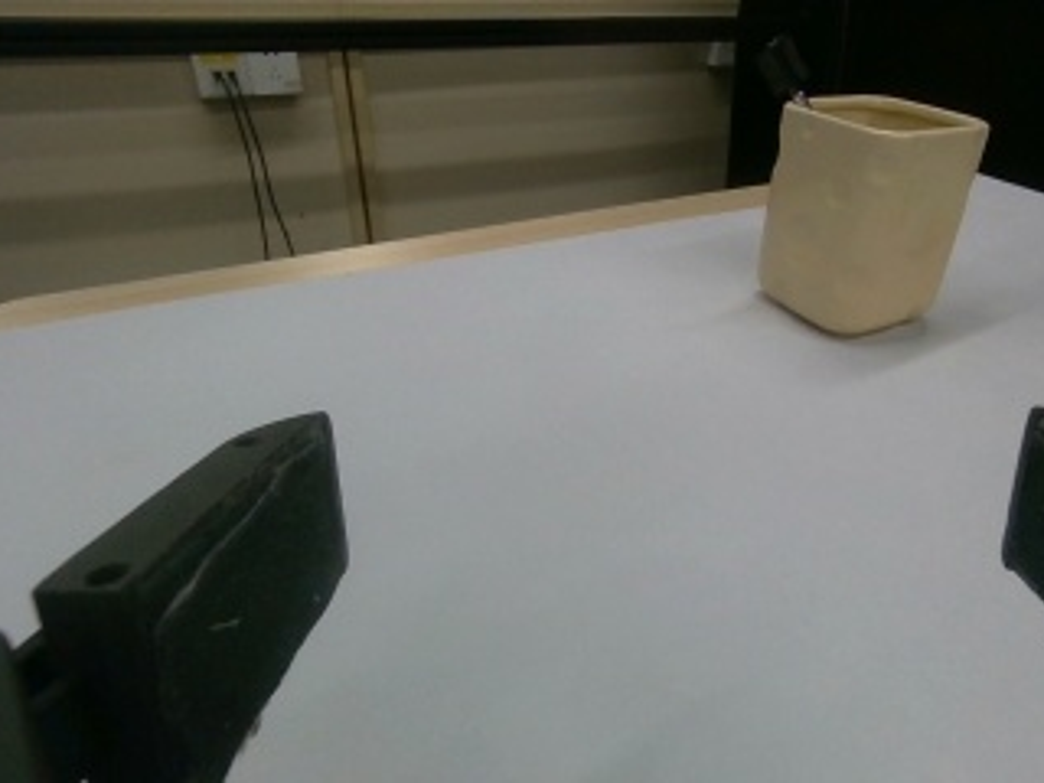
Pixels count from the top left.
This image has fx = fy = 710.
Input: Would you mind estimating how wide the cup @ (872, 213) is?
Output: About 98mm.
